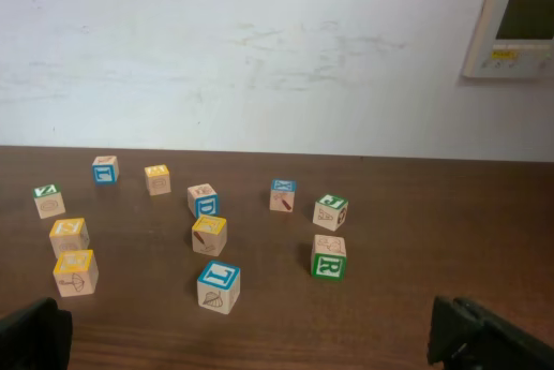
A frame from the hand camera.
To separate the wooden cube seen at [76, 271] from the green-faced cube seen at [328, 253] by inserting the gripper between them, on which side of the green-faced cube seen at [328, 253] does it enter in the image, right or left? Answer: Left
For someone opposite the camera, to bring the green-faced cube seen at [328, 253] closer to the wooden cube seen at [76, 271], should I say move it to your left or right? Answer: Right
